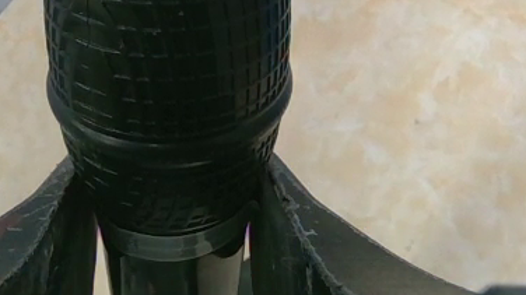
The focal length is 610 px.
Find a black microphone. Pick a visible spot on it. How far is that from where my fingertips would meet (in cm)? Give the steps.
Where the fingertips would meet: at (180, 160), depth ≈ 14.9 cm
Black microphone: at (171, 17), depth ≈ 8.9 cm
Ahead = object depth − fingertip depth = 8.9 − 14.9 = -6.0 cm
Right of the fingertips ≈ 0.0 cm
Down from the fingertips ≈ -2.9 cm
Straight-line distance = √(ahead² + right² + down²) = √((-6.0)² + 0.0² + (-2.9)²) = 6.7 cm
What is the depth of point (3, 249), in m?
0.084
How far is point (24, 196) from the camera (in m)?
0.576
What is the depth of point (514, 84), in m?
0.467
